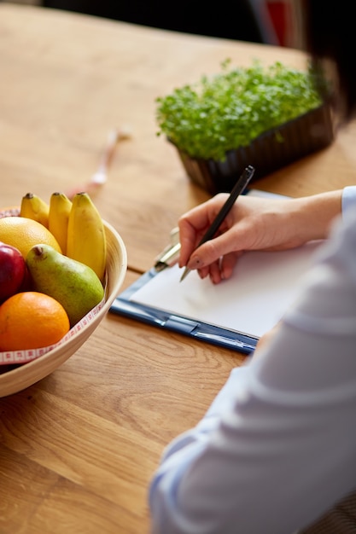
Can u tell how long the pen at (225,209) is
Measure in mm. roughly 154 mm
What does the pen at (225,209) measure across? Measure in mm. roughly 9 mm
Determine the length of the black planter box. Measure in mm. roughly 198 mm
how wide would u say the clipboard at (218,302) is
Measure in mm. roughly 212 mm
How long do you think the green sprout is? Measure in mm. roughly 208 mm
